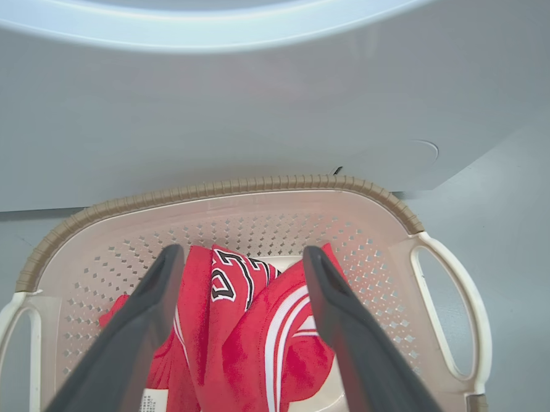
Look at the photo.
Find the depth of the spot at pixel 545,321. Report lengths in centimeters. About 38.5 cm.
How far is the spot at pixel 410,248 away from the spot at pixel 545,321 (centimeters)? Close to 33.5 cm.
Depth reading at the spot at pixel 545,243 (centimeters)? Estimated at 44.0 cm.
How much is the distance from the spot at pixel 504,321 to the spot at pixel 545,243 (centimeters)? I get 15.2 cm.
